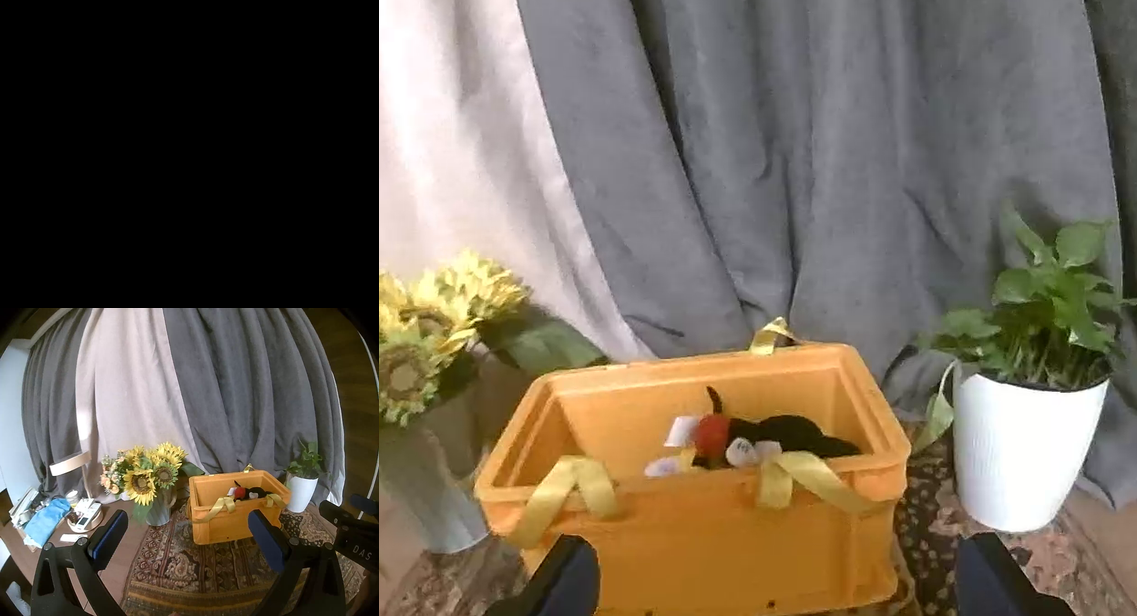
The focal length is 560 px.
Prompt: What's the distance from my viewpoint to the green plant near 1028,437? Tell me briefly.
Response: The green plant near 1028,437 sits 39.6 cm from the camera.

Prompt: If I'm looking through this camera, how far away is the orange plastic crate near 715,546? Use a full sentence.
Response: The distance between the lens and the orange plastic crate near 715,546 is 35.8 cm.

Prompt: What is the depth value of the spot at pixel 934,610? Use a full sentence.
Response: From the viewpoint of this photo, the spot at pixel 934,610 is 36.9 cm away.

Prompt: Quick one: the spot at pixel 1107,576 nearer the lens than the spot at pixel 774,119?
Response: yep

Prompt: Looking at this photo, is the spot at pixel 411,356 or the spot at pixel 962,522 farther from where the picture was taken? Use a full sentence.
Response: Of the two, the spot at pixel 411,356 and the spot at pixel 962,522, the farther is the spot at pixel 962,522.

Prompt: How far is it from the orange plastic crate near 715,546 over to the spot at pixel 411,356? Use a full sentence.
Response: Measured point to point, the orange plastic crate near 715,546 and the spot at pixel 411,356 are 26.4 cm apart.

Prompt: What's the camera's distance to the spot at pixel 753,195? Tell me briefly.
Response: The spot at pixel 753,195 sits 51.6 cm from the camera.

